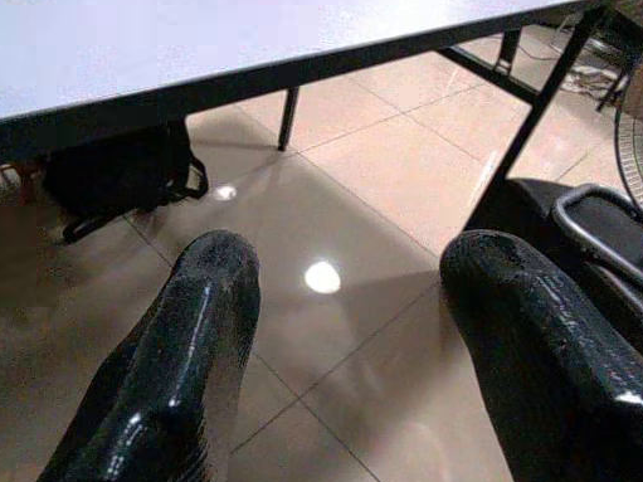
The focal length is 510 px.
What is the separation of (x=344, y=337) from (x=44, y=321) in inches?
21.62

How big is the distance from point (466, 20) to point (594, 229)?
26.00 inches

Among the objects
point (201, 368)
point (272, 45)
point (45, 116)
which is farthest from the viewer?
point (272, 45)

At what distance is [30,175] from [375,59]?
1.033m

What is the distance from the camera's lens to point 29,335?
2.873ft

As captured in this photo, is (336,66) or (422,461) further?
(422,461)

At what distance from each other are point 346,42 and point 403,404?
0.794 meters

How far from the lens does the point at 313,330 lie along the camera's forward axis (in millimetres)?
1015

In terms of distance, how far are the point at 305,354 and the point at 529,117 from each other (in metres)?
0.597

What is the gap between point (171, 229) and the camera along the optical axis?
113.0 cm

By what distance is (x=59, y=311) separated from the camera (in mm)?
919

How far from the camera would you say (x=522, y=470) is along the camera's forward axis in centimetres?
7.4

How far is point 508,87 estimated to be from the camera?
89.6 cm

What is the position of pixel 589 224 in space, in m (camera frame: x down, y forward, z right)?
(-0.029, 0.890, 0.468)

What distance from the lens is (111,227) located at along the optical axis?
3.605 ft

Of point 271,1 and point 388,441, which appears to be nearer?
point 271,1

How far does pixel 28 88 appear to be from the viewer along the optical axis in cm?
17.6

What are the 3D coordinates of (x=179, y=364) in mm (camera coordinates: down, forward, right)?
(15, 62, -17)

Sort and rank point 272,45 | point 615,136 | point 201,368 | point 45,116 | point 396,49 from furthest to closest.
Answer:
1. point 615,136
2. point 396,49
3. point 272,45
4. point 45,116
5. point 201,368

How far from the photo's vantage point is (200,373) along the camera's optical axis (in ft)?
0.206

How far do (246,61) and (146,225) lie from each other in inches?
37.88

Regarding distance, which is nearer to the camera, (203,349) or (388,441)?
(203,349)

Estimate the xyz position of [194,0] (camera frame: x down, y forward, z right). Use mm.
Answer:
(-126, 261, -67)
